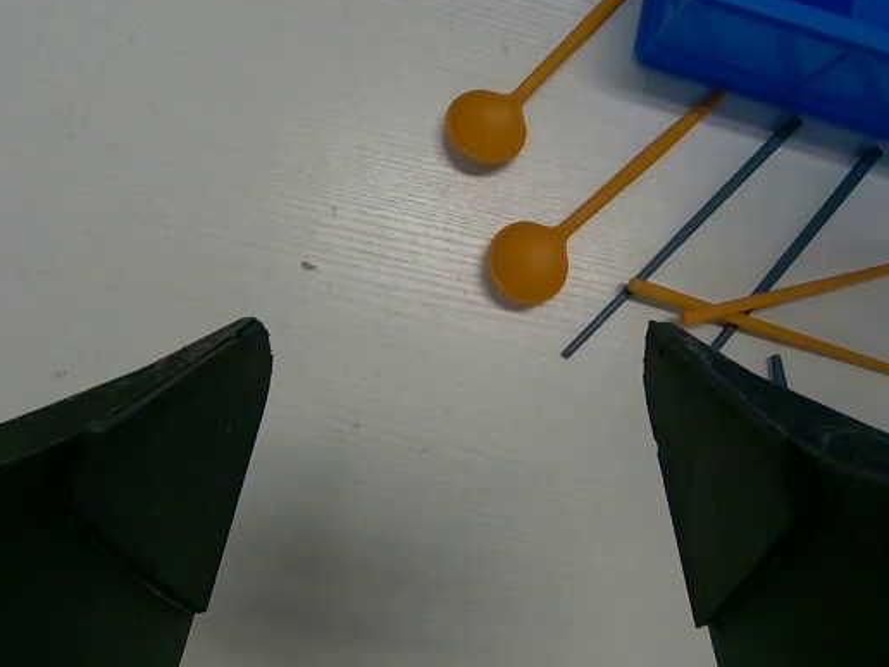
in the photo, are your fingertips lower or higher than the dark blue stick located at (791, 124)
lower
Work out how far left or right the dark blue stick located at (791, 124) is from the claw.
7.0 inches to the right
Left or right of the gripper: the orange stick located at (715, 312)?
right
